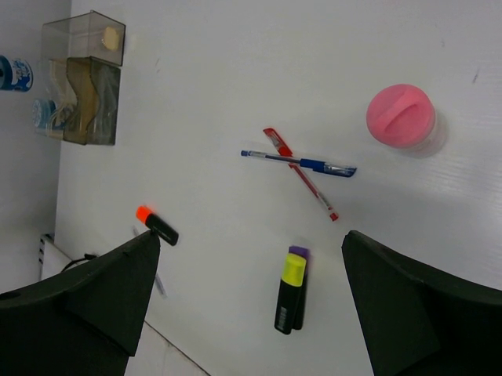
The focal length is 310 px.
Operator: What forward distance along the gripper's axis separates the fingertips from the pink cap at (401,113), in centimetres?
Robot: 8.7
Operator: Relative to my fingertips, how far to the side is the pink cap at (401,113), in centimetres? Use signs: + is right.
Robot: 9.8
Operator: how far forward along the gripper's axis is the yellow highlighter at (292,280) relative to the finger tips
[centimetres]
Robot: 7.8
Operator: Which way should the end effector shift to line up with the yellow highlighter at (292,280), left or right?
Robot: right
